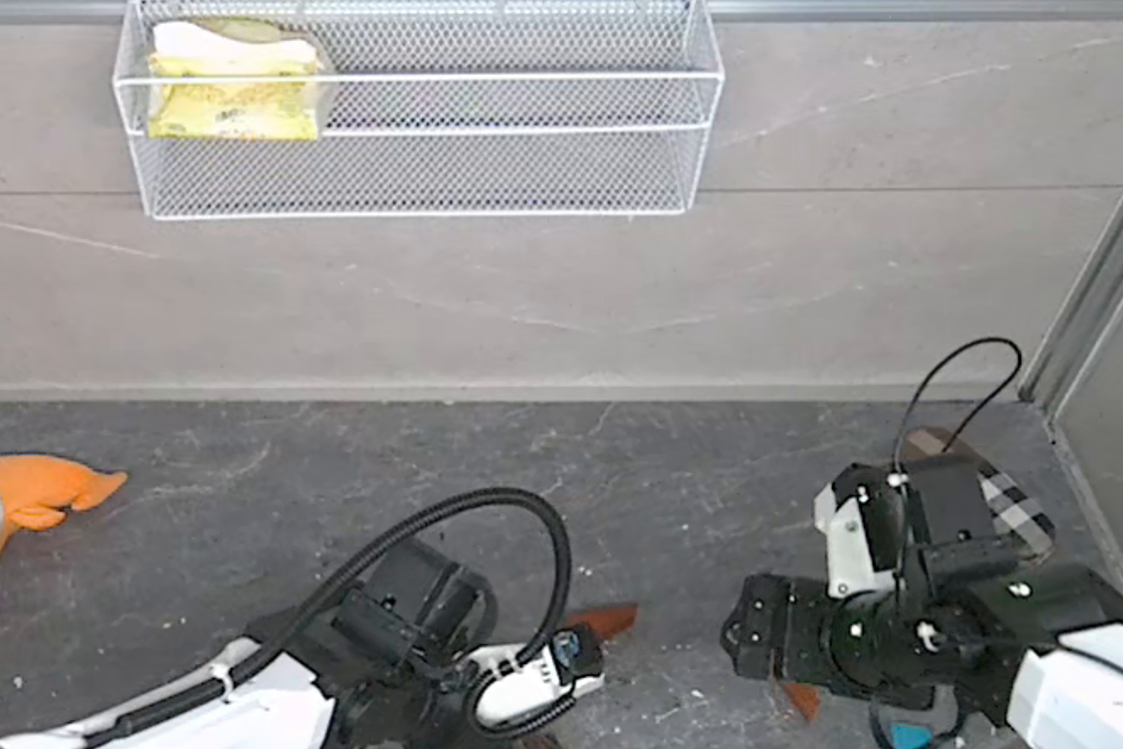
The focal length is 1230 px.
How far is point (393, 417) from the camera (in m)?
1.216
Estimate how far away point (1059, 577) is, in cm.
61.1
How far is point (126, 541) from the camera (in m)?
1.125
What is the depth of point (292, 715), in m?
0.607
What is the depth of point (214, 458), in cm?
118.7
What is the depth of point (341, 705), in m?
0.636
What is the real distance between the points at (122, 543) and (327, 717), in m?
0.543
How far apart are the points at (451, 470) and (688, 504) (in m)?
0.224
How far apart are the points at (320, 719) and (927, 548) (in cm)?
33.7
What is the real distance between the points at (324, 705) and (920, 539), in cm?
33.4
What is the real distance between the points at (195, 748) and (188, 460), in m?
0.653
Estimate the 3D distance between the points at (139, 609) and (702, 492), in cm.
52.8
